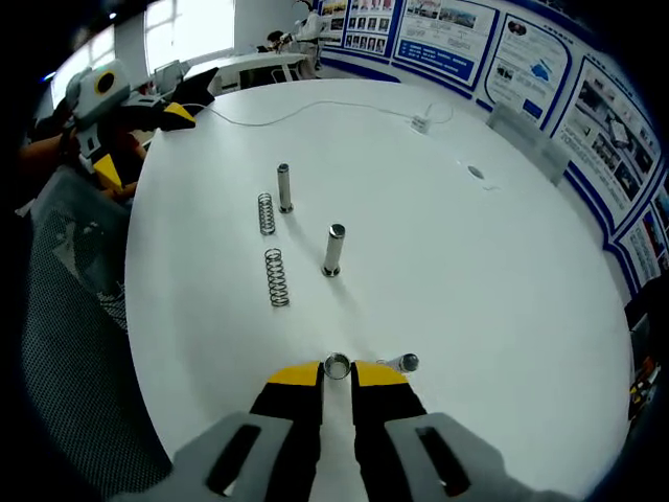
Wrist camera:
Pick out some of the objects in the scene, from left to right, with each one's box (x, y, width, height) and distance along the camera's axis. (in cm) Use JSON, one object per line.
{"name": "white desk", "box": [126, 81, 504, 420], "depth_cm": 20.5}
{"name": "metal coil spring", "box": [257, 192, 18, 43], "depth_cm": 24.0}
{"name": "metal coil spring", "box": [264, 248, 26, 58], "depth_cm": 18.8}
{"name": "white power adapter", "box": [411, 115, 20, 19], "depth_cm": 39.9}

